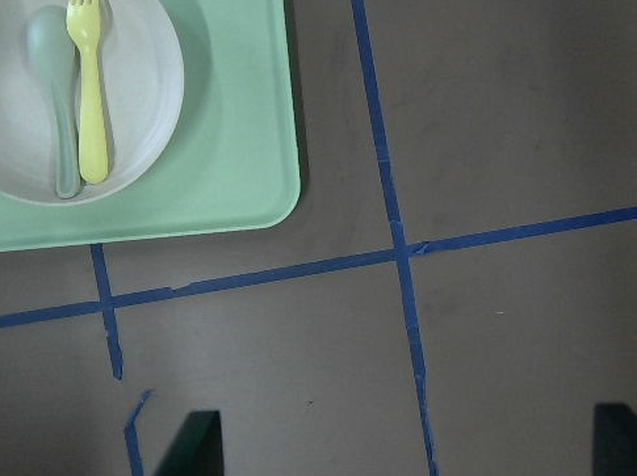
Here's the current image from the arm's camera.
**For a straight-on approach to the yellow fork at pixel <83, 4>, what lateral and vertical repositioning does the gripper need first? Round it. Answer in a sentence.**
Aiming the tool tip at the yellow fork at pixel <83, 4> without moving forward requires 0.23 metres to the left and 0.18 metres up.

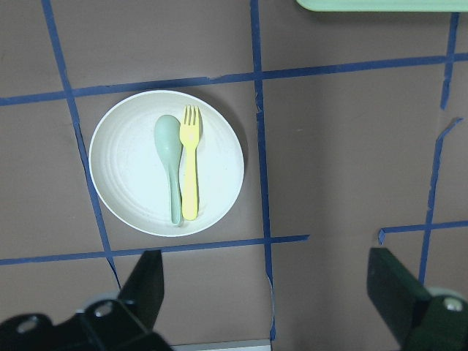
**For a straight-on approach to the matte grey-green spoon at pixel <168, 142>, what lateral and vertical repositioning does the gripper need first? Round it. Answer in a sentence.**
Aiming the tool tip at the matte grey-green spoon at pixel <168, 142> without moving forward requires 0.11 metres to the left and 0.02 metres up.

